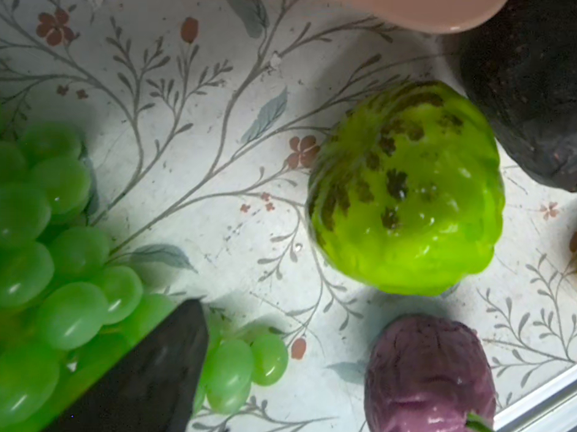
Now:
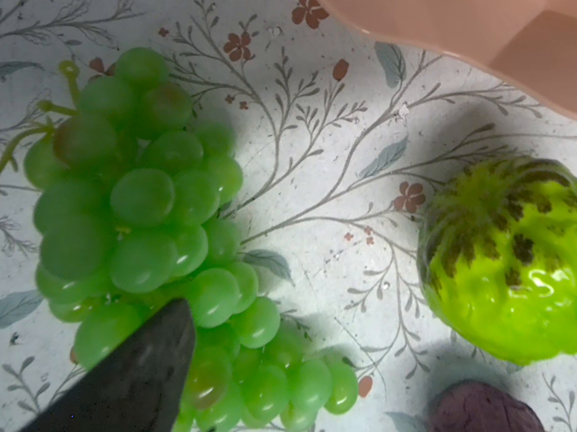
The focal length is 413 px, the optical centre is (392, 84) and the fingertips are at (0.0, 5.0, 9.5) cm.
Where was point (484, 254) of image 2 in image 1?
[359, 199]
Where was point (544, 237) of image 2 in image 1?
[417, 166]
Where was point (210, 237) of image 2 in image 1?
[56, 252]
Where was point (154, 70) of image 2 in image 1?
out of view
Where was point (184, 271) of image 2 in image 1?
[22, 299]
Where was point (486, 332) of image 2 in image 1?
[377, 276]
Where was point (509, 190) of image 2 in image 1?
[383, 124]
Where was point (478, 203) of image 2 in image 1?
[357, 145]
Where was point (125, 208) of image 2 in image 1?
out of view
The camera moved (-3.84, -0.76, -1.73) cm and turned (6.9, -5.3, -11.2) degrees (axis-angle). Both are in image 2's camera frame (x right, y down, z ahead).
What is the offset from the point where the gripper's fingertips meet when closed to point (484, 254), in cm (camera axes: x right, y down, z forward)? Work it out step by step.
Same point in image 1: (359, 199)
Lens distortion: small
Without the rotation = (359, 199) rotated by (-6.9, 5.3, 11.2) degrees = (369, 248)
Shift in x = 369 - 484 = -115 px
Pixels from centre = 369 - 392 = -23 px
Depth = (focal length * move right - pixels from centre * move ahead) / shift = (413 * (-3.84) - (-23) * (-1.73)) / (-115) = (-1585.92 - 39.79) / (-115) = -1625.71 / (-115) = 14.1 cm
Right of the camera ~ 3.2 cm
Down from the camera ~ 5.5 cm
Offset = (right, down, depth) - fingertips = (3.2, 5.5, 14.1) - (0.0, 5.0, 9.5) = (3.2, 0.5, 4.6) cm
Between the fingers? no
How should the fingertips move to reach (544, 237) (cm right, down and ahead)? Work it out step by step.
Same point in image 1: (417, 166)
Lens distortion: small
Without the rotation = (417, 166) rotated by (-6.9, 5.3, 11.2) degrees = (435, 227)
Shift in x = 435 - 544 = -109 px
Pixels from centre = 435 - 392 = 43 px
Depth = (focal length * move right - pixels from centre * move ahead) / shift = (413 * (-3.84) - 43 * (-1.73)) / (-109) = (-1585.92 - (-74.39)) / (-109) = -1511.53 / (-109) = 13.9 cm
Right of the camera ~ 5.1 cm
Down from the camera ~ 4.8 cm
Offset = (right, down, depth) - fingertips = (5.1, 4.8, 13.9) - (0.0, 5.0, 9.5) = (5.1, -0.2, 4.4) cm
Between the fingers? no
